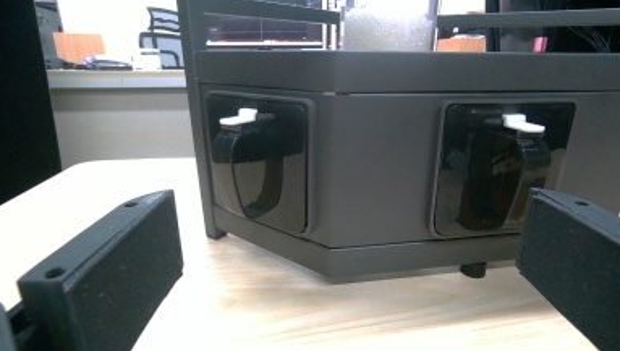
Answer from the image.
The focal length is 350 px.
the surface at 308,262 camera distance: 176 mm
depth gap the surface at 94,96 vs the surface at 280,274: 1255 mm
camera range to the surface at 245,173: 160 mm
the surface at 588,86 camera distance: 172 mm
